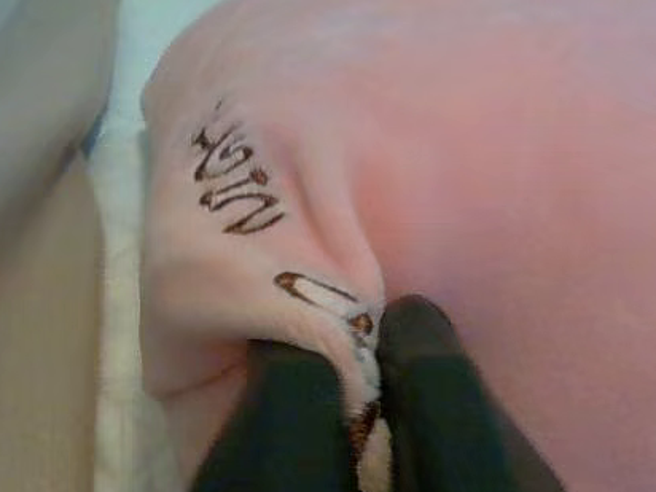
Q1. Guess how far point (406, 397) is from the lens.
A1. 0.071 m.

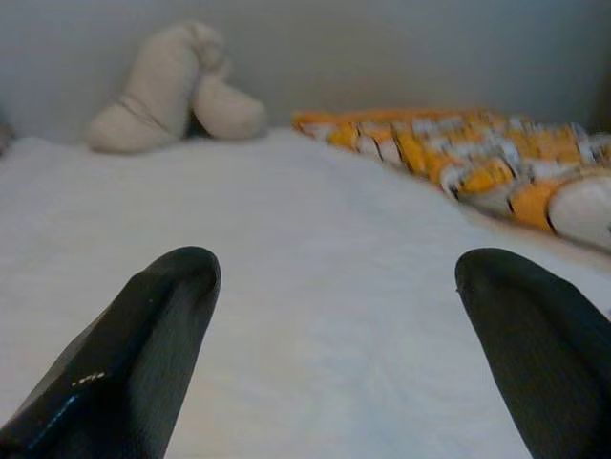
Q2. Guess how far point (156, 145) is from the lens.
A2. 0.977 m.

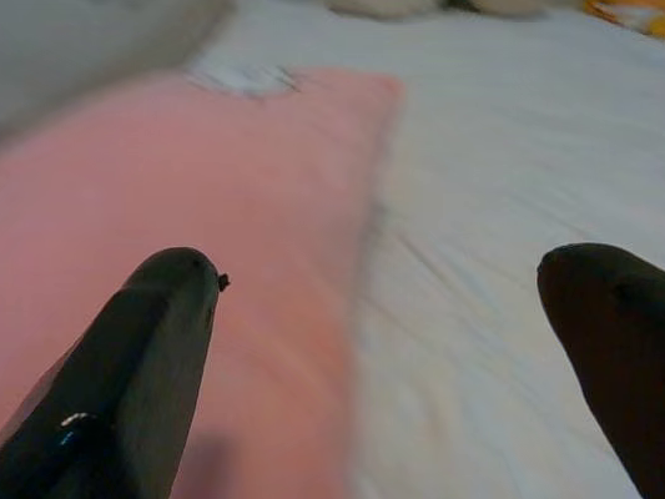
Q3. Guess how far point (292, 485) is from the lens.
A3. 0.156 m.

